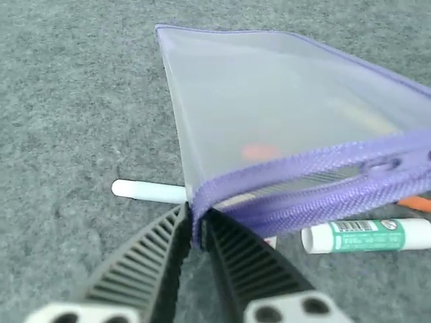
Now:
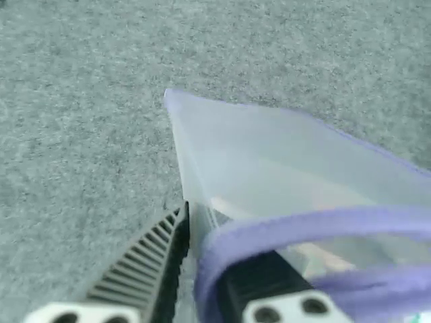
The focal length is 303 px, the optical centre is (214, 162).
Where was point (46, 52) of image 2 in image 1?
out of view
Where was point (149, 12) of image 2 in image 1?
[2, 25]
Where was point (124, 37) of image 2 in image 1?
out of view
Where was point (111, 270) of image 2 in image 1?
on the gripper
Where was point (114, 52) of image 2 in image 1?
out of view
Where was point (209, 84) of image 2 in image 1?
[86, 72]
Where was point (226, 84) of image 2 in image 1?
[106, 67]
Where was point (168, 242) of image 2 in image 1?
on the gripper
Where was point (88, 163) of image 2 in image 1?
out of view
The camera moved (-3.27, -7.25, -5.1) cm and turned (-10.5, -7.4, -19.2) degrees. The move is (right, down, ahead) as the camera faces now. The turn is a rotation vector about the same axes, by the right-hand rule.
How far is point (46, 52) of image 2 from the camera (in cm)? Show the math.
Match in image 1: out of view, so can't triangulate
Depth ≈ 29.4 cm
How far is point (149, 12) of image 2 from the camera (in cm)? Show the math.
Match in image 1: (2, 25)
Lens distortion: small
With the camera's turn undone = (2, 25) rotated by (10.5, 7.4, 19.2) degrees = (100, -97)
Disparity in y = -97 - 12 = -109 px
Pixels from centre = -97 - 162 = -259 px
Depth = (focal length * move down - pixels from centre * move ahead) / disparity = (303 * (-7.25) - (-259) * (-5.1)) / (-109) = (-2196.75 - 1320.9) / (-109) = -3517.65 / (-109) = 32.3 cm
